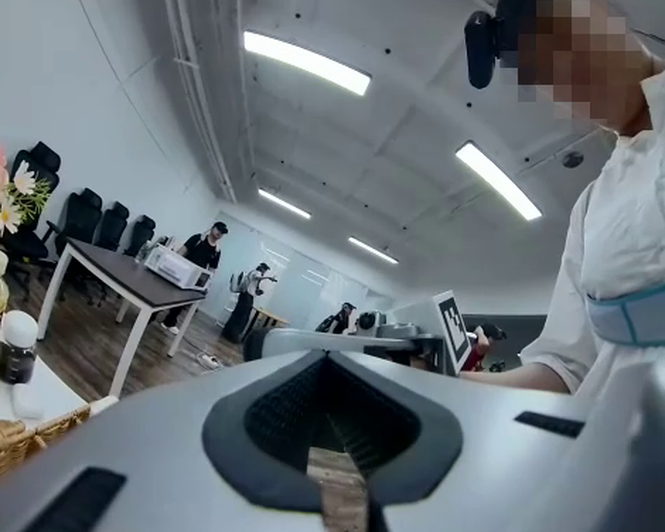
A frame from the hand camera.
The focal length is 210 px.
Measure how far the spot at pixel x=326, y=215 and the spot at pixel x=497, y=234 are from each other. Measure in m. 3.92m
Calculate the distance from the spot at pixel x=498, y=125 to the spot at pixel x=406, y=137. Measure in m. 1.21m
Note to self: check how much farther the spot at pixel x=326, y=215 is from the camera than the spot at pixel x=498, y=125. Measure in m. 3.69m
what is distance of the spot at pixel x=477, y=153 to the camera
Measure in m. 1.47m
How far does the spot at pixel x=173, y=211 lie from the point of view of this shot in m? 3.40m
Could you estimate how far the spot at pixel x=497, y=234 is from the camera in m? 3.52m
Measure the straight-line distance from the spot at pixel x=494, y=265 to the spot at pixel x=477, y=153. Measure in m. 2.77m
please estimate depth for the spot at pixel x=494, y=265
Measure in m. 3.41m
